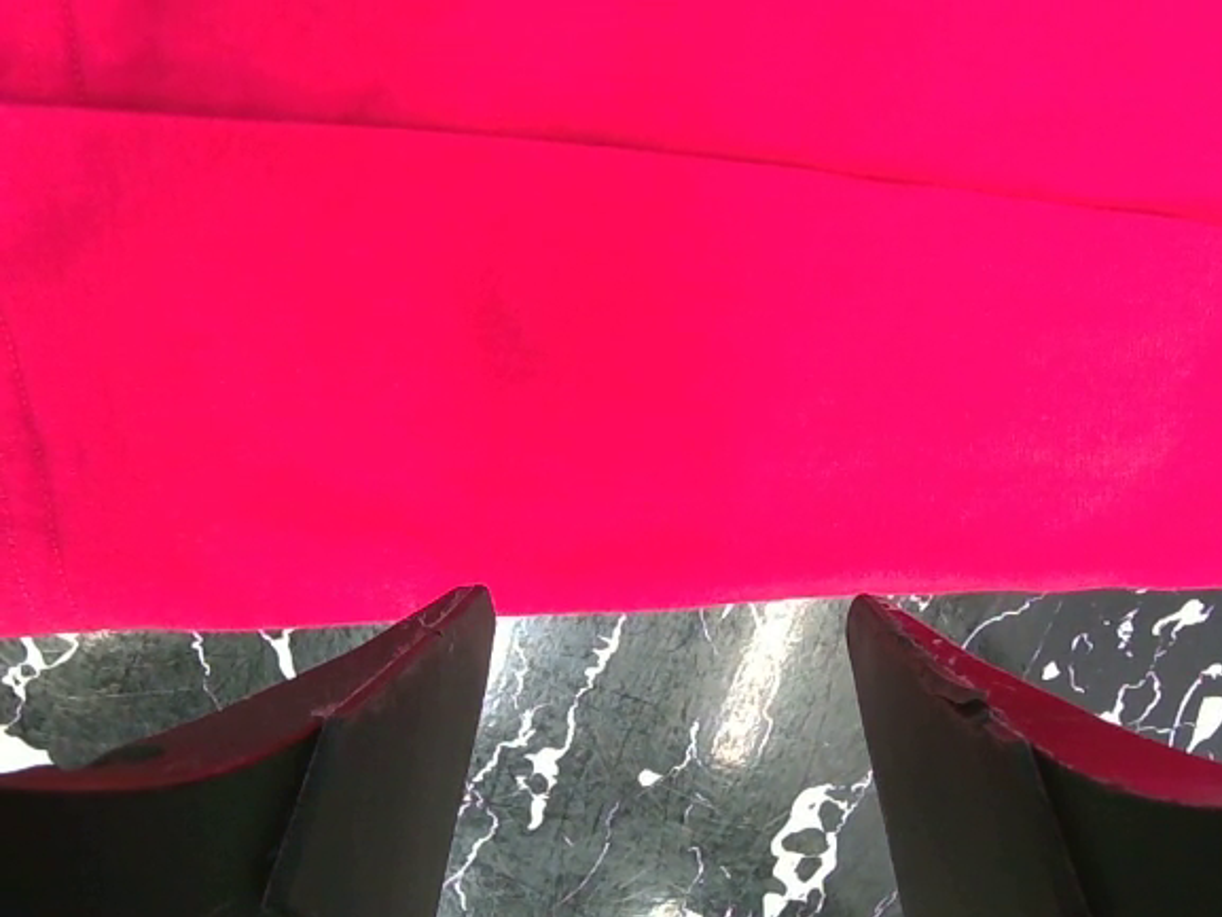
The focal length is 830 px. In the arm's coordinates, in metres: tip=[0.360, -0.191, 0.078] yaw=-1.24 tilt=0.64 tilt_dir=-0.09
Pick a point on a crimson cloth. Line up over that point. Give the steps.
Crimson cloth: at (589, 299)
Spot straight below the gripper: (601, 517)
Error right in the image ≈ -0.003 m
Error up in the image ≈ 0.053 m
Image right, in the arm's axes = (cos(yaw), sin(yaw)) = (cos(-1.24), sin(-1.24)) = (0.325, -0.946)
Image up, in the arm's axes = (-sin(yaw), cos(yaw)) = (0.946, 0.325)
Move = error right × image right + error up × image up = -0.003 × (0.325, -0.946) + 0.053 × (0.946, 0.325) = (0.049, 0.020) m
Goal = tip + move = (0.360, -0.191) + (0.049, 0.020) = (0.409, -0.171) m
Length of the move = √(0.049² + 0.020²) = 0.053 m
Lined up before moving (within 0.02 m)? 0.053 ≥ 0.02, so no
